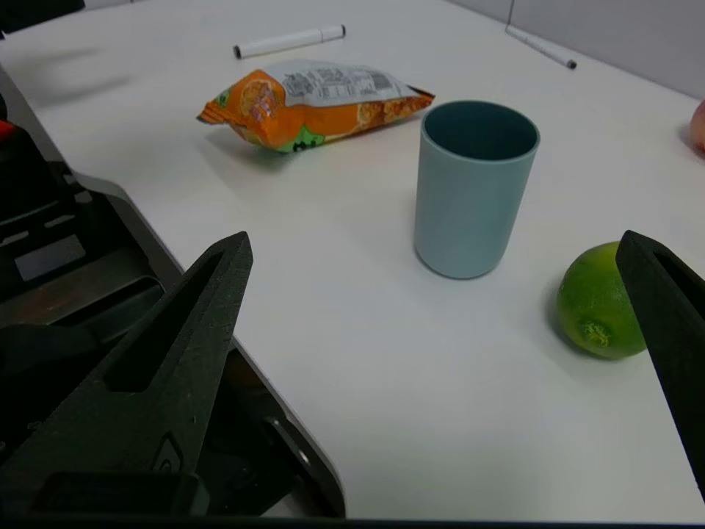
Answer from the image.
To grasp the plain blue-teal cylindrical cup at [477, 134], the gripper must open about 7cm.
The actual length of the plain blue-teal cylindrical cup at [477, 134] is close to 12cm.
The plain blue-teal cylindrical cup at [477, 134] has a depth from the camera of 33cm.
